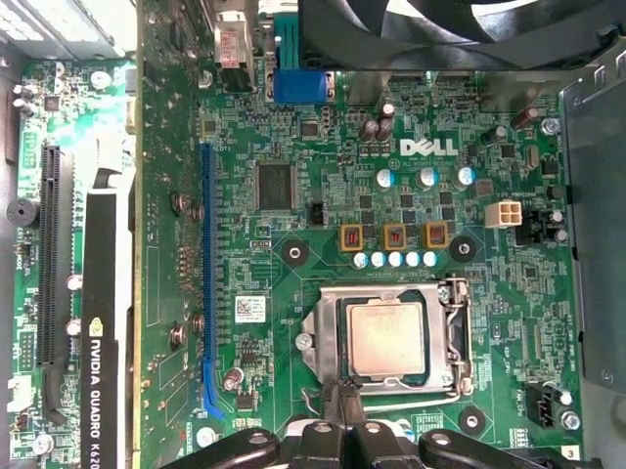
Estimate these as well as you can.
Would moving the dark graphics card @ [106, 323] rightward in the camera view bring it horizontally closer to the silver-topped square cpu @ [386, 337]?
Answer:
Yes
Suppose the picture is rotated 270 degrees counterclockwise. Is the dark graphics card @ [106, 323] then in the top or bottom half?
Answer:
Top
